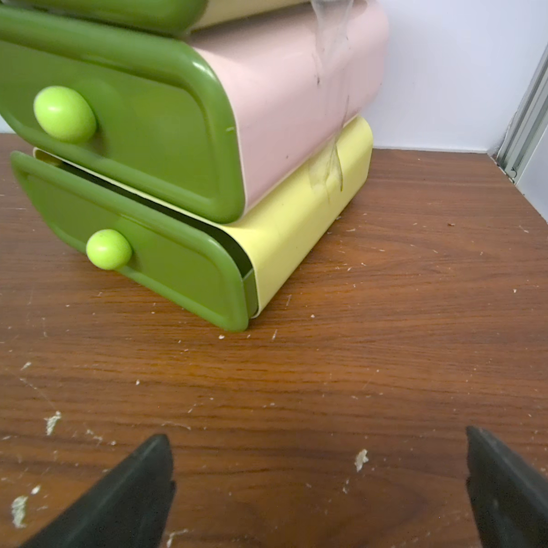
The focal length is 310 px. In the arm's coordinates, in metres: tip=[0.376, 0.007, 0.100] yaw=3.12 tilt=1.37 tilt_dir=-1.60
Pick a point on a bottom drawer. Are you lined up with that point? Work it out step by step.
Bottom drawer: pixel (142, 251)
Spot straight below the gripper: (298, 529)
Gap right in the image ~ -0.109 m
Gap up in the image ~ 0.120 m
Image right, in the arm's axes = (cos(yaw), sin(yaw)) = (cos(3.12), sin(3.12)) = (-1.000, 0.022)
Image up, in the arm's axes = (-sin(yaw), cos(yaw)) = (-0.022, -1.000)
Move = gap right * image right + gap up * image up = -0.109 * (-1.000, 0.022) + 0.120 * (-0.022, -1.000) = (0.106, -0.122) m
Goal = tip + move = (0.376, 0.007) + (0.106, -0.122) = (0.482, -0.115) m
Length of the move = sqrt(0.106**2 + (-0.122)**2) = 0.162 m
Lined up (within 0.02 m)? 0.162 >= 0.02, so no
